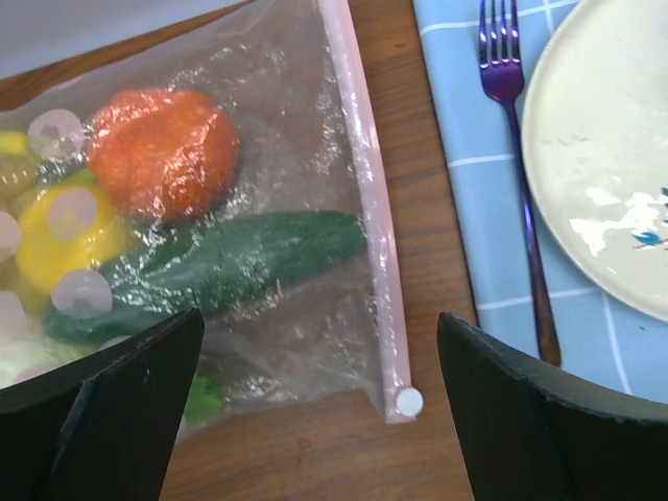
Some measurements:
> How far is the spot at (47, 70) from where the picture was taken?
About 29.1 centimetres.
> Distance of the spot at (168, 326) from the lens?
About 12.5 centimetres.
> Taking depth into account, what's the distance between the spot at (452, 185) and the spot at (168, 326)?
About 17.6 centimetres.
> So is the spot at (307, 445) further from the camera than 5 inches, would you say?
Yes.
